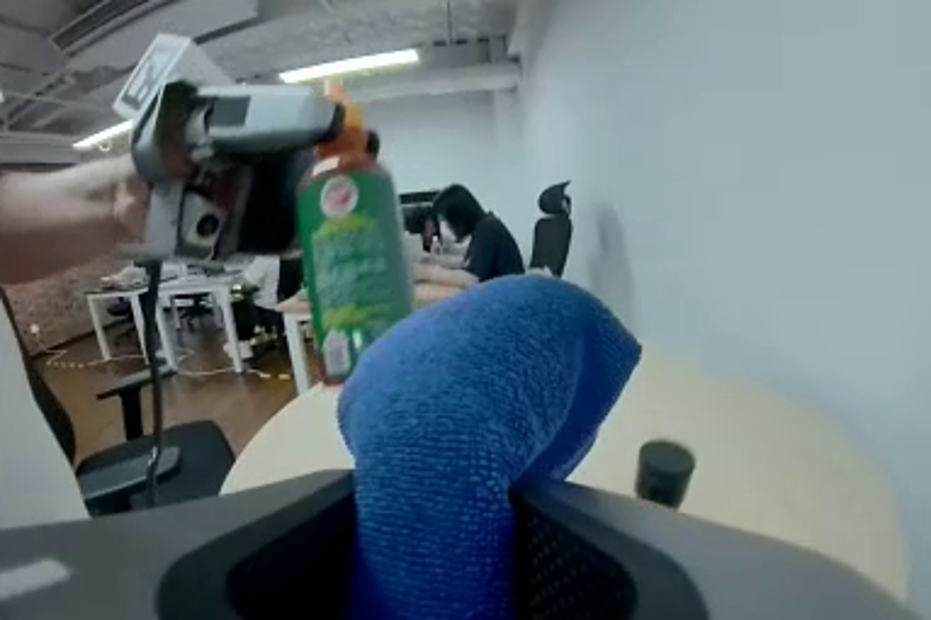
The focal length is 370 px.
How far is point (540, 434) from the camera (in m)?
0.090
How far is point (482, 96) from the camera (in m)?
3.779
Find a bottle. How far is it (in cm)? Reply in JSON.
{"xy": [346, 198], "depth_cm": 16.8}
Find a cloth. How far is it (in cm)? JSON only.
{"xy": [492, 392], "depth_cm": 8.6}
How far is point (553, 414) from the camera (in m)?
0.093
